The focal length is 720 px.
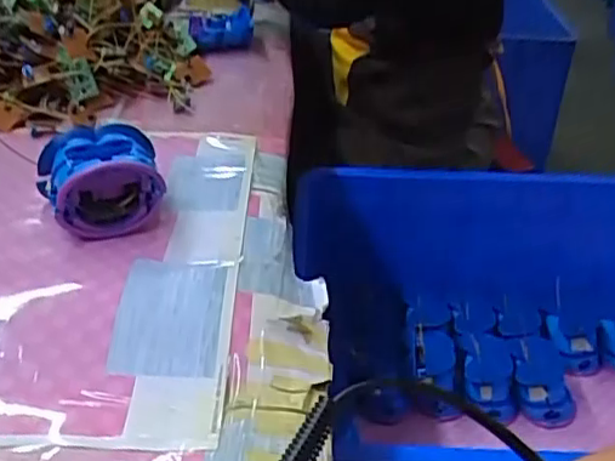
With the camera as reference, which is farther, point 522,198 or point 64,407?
point 522,198

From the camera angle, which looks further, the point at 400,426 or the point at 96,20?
the point at 400,426

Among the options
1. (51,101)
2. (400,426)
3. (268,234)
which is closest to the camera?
(268,234)

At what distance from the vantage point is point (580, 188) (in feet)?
3.043

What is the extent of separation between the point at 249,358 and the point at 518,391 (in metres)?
0.521

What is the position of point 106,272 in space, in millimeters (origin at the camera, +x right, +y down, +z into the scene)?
(-145, 30, 516)

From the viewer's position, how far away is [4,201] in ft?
1.936

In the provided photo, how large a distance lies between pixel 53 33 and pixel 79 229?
0.333 m

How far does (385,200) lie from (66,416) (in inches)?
22.89

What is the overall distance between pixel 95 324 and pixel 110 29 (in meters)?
0.465

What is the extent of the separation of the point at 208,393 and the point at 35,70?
461 mm

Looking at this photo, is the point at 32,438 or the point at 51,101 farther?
the point at 51,101

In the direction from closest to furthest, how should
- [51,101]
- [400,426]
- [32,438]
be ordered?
[32,438] < [51,101] < [400,426]

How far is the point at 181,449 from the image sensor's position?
1.349 ft

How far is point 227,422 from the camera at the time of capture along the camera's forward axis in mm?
428

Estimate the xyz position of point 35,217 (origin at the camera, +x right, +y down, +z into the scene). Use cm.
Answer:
(-21.7, -1.0, 57.2)

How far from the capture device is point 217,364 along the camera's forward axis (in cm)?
46.1

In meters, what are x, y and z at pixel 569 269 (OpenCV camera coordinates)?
(0.347, 0.052, 0.955)

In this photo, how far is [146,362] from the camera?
0.455 m

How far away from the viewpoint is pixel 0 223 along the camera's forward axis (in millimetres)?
565

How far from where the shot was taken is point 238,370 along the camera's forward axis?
0.460 m

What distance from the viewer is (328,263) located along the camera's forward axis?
3.052 ft

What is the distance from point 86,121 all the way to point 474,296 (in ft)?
1.782
